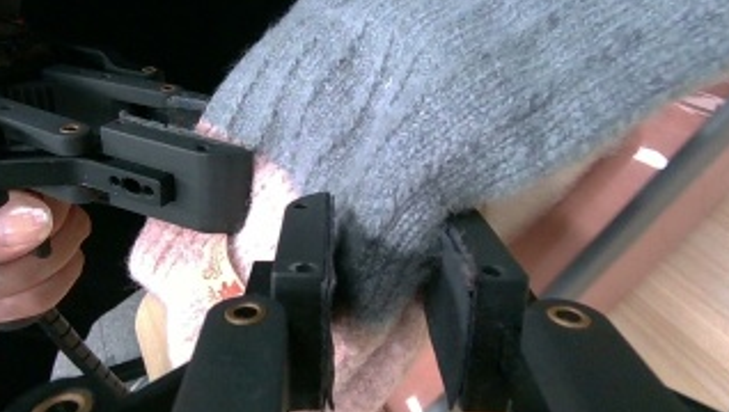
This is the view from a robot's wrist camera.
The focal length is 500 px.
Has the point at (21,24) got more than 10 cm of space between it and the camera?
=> Yes
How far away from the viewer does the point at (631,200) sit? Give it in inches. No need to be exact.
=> Approx. 6 in
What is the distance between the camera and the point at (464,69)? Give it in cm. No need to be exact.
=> Approx. 9 cm
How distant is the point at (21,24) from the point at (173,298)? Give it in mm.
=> Approx. 121 mm
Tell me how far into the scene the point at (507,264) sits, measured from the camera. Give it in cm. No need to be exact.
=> Approx. 8 cm
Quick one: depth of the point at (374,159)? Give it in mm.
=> Approx. 94 mm
